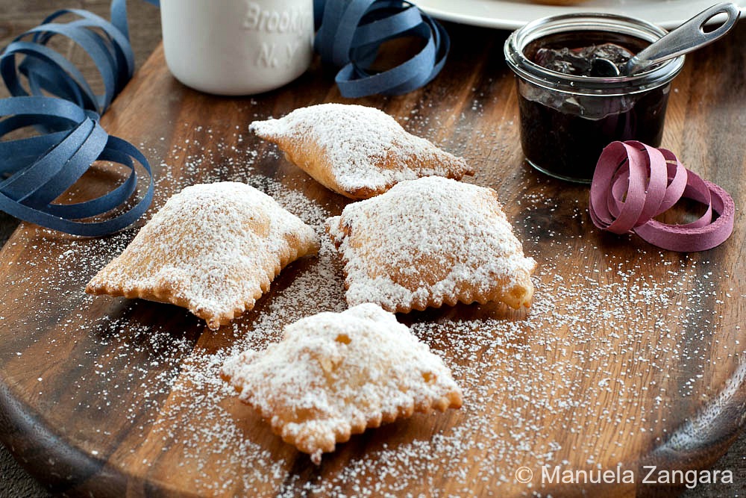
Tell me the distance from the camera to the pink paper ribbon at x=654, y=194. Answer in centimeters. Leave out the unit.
46.1

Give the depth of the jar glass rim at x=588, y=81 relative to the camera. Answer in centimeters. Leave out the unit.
47.1

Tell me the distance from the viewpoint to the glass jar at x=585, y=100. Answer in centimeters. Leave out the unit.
48.2

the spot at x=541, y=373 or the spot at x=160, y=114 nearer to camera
spot at x=541, y=373

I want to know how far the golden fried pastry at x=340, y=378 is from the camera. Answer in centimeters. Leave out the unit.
38.7

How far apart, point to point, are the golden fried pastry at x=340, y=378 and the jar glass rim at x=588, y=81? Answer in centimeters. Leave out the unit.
16.0

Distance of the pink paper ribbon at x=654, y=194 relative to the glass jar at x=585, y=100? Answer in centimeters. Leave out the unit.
4.8

